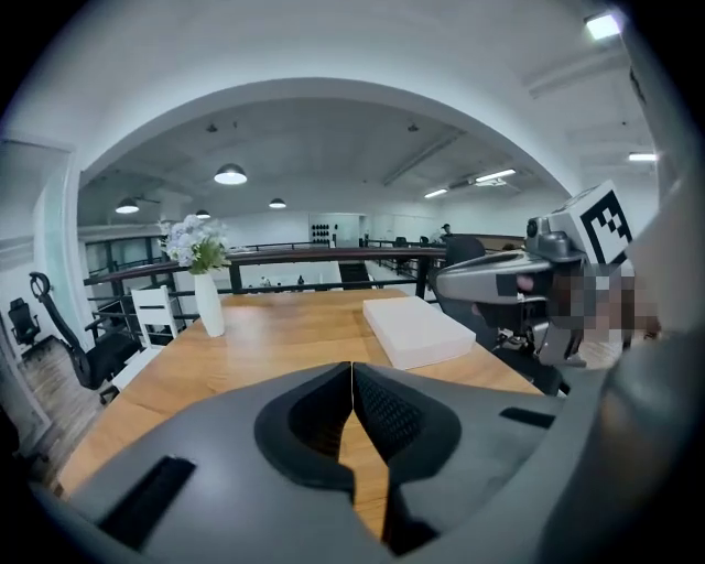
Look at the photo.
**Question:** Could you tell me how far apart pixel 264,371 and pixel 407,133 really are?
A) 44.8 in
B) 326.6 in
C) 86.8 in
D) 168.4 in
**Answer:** D) 168.4 in

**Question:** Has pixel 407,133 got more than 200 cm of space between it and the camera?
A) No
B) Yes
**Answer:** B) Yes

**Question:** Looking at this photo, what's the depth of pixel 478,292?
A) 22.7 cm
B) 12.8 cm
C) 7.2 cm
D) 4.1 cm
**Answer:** B) 12.8 cm

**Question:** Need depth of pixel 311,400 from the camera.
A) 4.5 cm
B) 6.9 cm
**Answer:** B) 6.9 cm

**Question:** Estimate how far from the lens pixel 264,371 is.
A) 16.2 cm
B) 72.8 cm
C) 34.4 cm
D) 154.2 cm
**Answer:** C) 34.4 cm

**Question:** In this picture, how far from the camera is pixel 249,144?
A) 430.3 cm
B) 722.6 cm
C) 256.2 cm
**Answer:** C) 256.2 cm

